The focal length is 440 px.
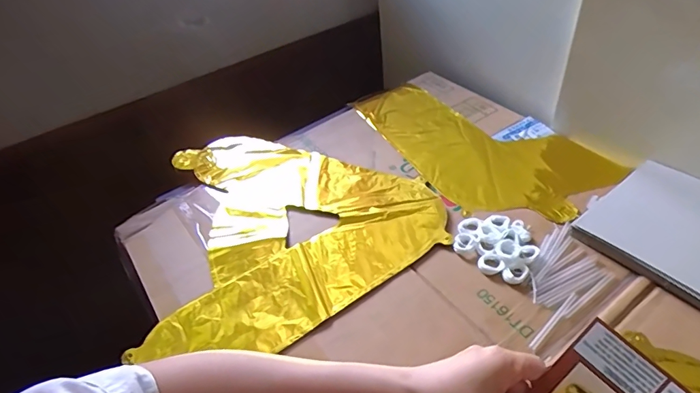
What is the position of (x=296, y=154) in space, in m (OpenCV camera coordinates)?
(-0.079, -0.063, 0.658)

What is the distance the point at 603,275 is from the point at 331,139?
0.415 metres

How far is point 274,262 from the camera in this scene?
517mm

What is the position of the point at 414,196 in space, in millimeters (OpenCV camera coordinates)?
(82, 0, 565)

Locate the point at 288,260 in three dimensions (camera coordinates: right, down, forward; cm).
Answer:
(-7.2, 7.5, 51.7)

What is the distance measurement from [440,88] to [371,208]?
32.1cm

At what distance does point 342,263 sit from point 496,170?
25.6 cm

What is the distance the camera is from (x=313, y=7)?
126.6cm

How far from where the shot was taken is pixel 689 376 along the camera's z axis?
378 mm

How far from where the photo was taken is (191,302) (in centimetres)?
49.0

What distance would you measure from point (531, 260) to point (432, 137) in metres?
0.263

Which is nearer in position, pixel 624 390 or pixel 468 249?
pixel 624 390

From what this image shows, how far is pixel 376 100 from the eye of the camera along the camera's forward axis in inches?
30.74

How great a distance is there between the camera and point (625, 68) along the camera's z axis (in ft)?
1.943

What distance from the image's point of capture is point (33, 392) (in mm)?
299

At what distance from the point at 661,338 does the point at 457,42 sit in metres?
0.995

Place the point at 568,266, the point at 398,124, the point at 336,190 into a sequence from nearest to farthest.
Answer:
the point at 568,266, the point at 336,190, the point at 398,124

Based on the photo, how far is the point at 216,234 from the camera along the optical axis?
0.561 metres

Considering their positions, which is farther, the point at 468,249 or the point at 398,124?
the point at 398,124

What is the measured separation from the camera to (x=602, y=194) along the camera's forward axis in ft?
1.792

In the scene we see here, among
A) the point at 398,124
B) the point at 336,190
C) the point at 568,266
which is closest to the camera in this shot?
the point at 568,266

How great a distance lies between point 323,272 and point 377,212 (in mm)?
108

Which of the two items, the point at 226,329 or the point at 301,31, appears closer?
the point at 226,329
